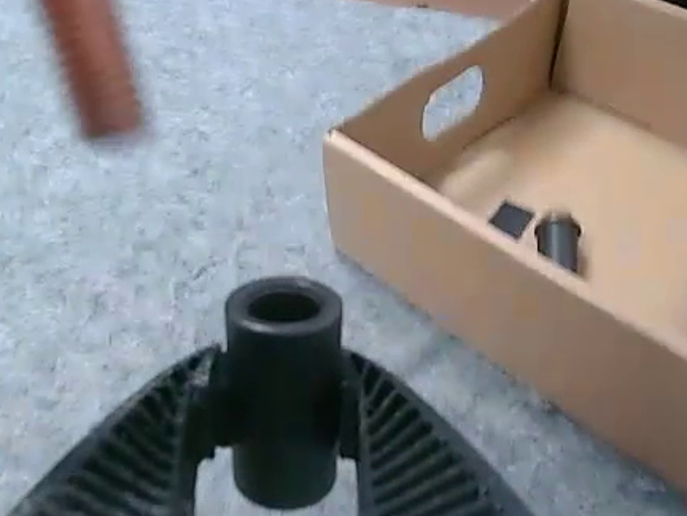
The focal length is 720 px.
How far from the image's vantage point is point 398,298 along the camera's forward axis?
1.032 ft

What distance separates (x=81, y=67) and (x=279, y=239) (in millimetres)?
266

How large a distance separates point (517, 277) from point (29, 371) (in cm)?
21.6

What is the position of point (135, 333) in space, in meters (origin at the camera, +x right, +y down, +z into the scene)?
(-0.095, 0.035, 0.328)

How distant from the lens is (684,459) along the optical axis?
0.25m

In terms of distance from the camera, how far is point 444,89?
41.5 cm

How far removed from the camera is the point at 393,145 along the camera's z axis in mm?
336

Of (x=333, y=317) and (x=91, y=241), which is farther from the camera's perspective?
(x=91, y=241)

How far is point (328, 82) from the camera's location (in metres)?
0.44

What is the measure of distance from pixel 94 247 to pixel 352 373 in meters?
0.28

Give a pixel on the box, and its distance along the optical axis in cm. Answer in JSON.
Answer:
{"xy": [463, 269], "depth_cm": 28.0}

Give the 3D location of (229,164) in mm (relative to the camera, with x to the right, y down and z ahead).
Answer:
(-63, -52, 399)

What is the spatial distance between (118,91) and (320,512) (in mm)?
203

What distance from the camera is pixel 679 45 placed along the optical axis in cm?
35.6

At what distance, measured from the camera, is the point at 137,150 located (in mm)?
421

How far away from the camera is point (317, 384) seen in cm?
12.2

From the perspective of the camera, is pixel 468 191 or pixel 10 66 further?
pixel 10 66

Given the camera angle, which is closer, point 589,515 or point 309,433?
point 309,433
